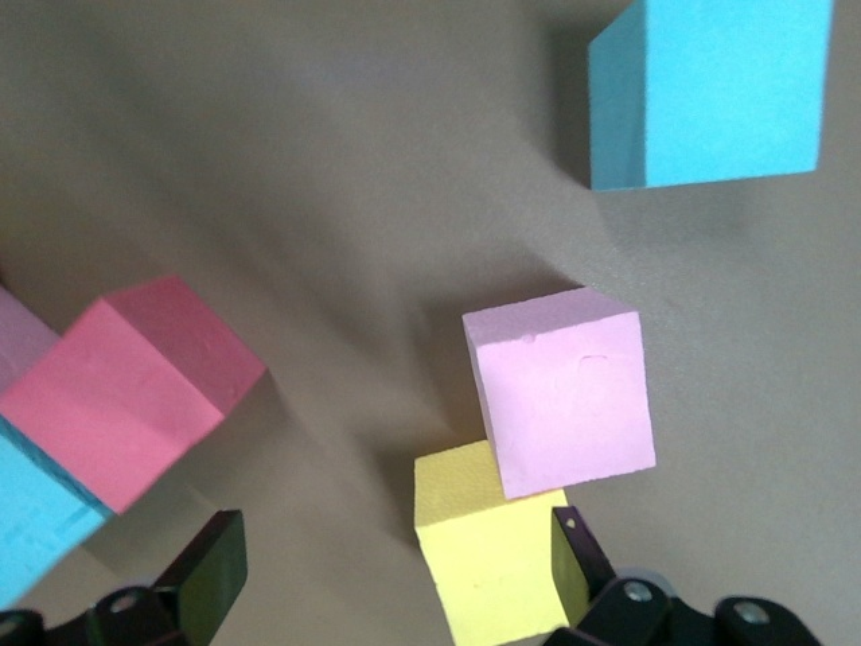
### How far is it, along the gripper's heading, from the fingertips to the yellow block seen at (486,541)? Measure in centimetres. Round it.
4 centimetres.

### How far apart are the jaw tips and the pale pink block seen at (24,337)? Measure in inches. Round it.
Around 7 inches to the pale pink block seen at (24,337).

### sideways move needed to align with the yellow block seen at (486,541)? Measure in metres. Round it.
0.03 metres to the right, roughly.

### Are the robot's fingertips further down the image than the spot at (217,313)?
Yes.

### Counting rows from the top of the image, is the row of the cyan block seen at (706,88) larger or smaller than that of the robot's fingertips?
The row number is smaller for the cyan block seen at (706,88).

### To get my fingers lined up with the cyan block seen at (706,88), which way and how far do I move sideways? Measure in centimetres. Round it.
Something like 10 centimetres to the right.

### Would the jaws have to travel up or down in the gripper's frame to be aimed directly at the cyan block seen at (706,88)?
To aim directly at the cyan block seen at (706,88), the end effector must shift, in its own frame, up.

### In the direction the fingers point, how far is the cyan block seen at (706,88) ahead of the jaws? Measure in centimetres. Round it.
About 2 centimetres.

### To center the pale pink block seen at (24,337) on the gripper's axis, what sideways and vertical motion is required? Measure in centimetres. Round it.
The alignment correction needed for the pale pink block seen at (24,337) in the end effector's frame is 16 centimetres to the left and 5 centimetres up.

